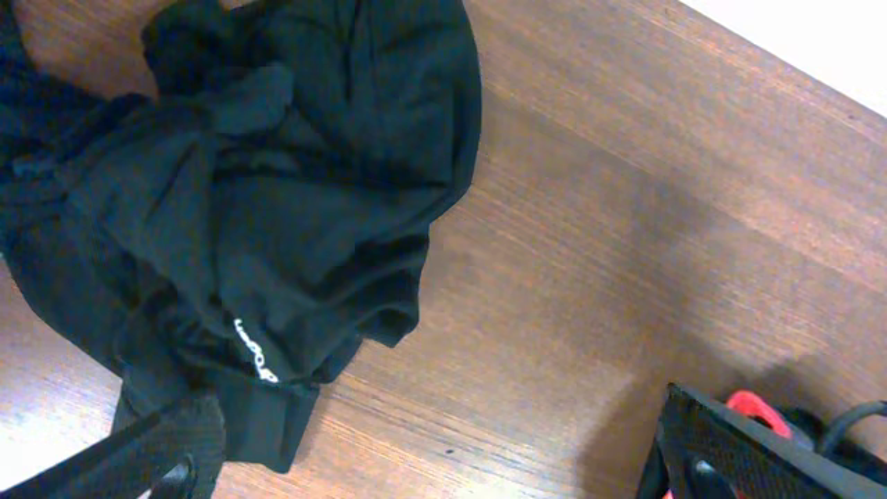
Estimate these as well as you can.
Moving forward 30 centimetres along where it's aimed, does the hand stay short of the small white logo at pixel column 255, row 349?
no

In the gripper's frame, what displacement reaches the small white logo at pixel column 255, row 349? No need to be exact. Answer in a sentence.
The gripper should go 4 inches left, 4 inches down and 6 inches forward.

